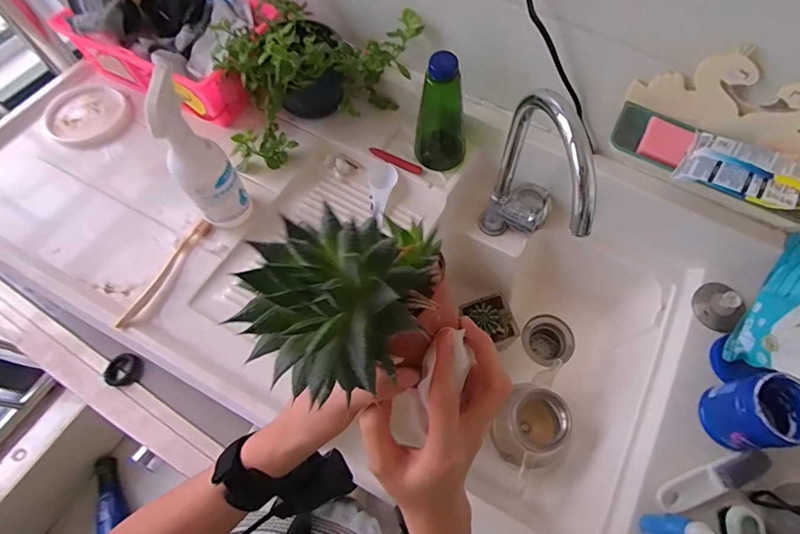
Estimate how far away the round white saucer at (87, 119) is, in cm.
73.9
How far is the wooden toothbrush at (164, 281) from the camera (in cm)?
62.3
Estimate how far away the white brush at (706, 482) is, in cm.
58.8
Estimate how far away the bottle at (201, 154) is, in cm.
57.2
